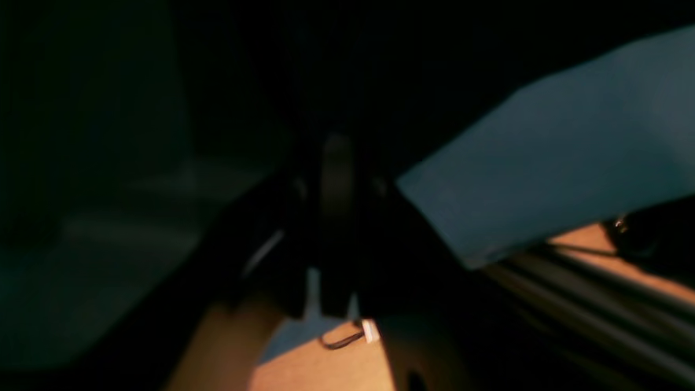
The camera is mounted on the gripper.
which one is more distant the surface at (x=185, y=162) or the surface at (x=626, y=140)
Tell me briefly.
It would be the surface at (x=626, y=140).
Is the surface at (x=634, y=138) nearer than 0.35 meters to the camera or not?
yes
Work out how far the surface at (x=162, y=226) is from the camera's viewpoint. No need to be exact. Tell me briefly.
Roughly 0.14 meters.
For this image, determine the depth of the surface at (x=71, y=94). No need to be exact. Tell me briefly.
Roughly 0.12 meters from the viewpoint.
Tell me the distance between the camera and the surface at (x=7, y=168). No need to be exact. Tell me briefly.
I'd estimate 0.12 meters.
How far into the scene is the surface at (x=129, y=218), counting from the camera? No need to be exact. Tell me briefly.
Roughly 0.13 meters from the viewpoint.
